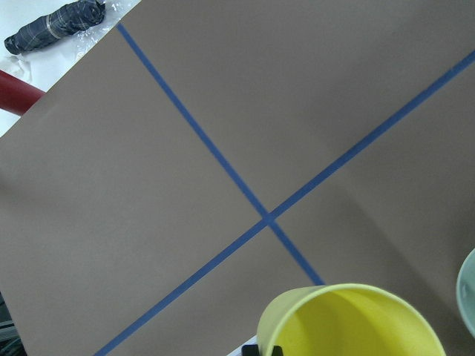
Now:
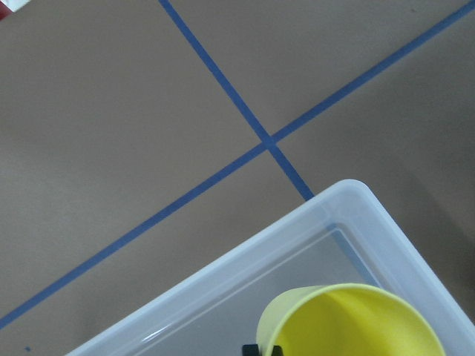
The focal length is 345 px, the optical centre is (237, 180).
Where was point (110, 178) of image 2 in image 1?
[140, 256]
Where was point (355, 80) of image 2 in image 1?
[341, 156]
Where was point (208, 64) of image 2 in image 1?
[210, 147]
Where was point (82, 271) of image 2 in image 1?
[127, 337]
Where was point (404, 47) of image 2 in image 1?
[383, 121]
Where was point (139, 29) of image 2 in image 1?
[147, 115]
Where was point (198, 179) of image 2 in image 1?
[212, 255]
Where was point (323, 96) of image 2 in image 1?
[313, 174]
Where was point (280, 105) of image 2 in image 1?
[275, 184]
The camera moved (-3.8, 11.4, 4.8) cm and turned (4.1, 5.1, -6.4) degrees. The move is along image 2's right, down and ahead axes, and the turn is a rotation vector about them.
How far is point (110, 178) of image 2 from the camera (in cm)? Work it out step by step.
In image 1: (140, 256)
Lens distortion: small
Without the rotation = (140, 256) rotated by (-4.1, -5.1, 6.4) degrees = (94, 271)
Shift in y = 271 - 178 = 93 px
Pixels from centre = 271 - 180 = 91 px
Depth = (focal length * move down - pixels from centre * move ahead) / shift = (345 * 11.4 - 91 * 4.8) / 93 = (3933 - 436.8) / 93 = 3496.2 / 93 = 37.6 cm
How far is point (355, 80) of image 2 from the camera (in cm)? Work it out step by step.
In image 1: (341, 156)
Lens distortion: small
Without the rotation = (341, 156) rotated by (-4.1, -5.1, 6.4) degrees = (309, 191)
Shift in y = 191 - 80 = 111 px
Pixels from centre = 191 - 180 = 11 px
Depth = (focal length * move down - pixels from centre * move ahead) / shift = (345 * 11.4 - 11 * 4.8) / 111 = (3933 - 52.8) / 111 = 3880.2 / 111 = 35.0 cm
